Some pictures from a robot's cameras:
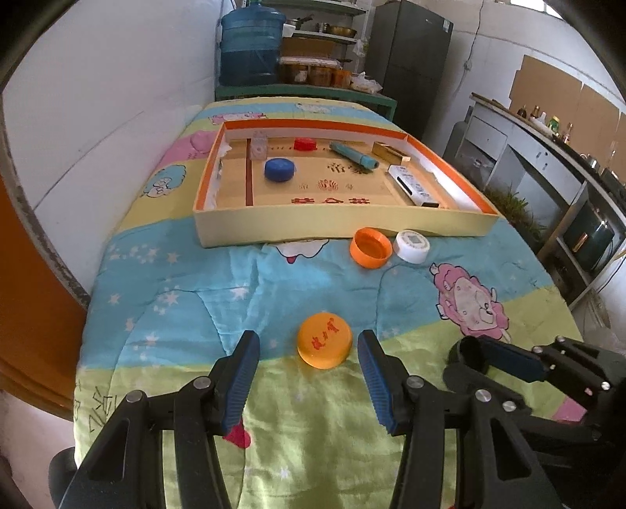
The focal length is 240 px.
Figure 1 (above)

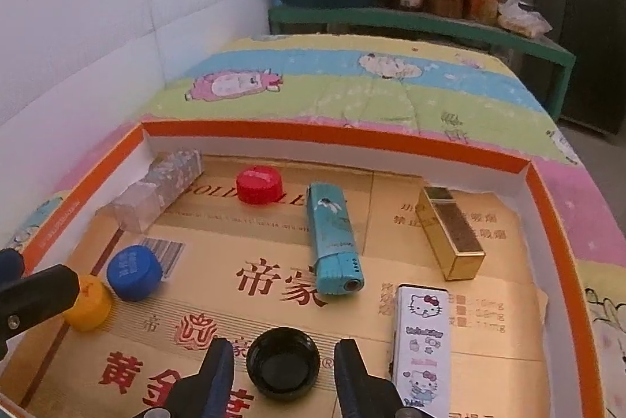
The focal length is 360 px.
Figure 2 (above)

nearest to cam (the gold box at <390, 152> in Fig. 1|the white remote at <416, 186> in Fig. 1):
The white remote.
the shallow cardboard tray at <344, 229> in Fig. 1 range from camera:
7.0 in.
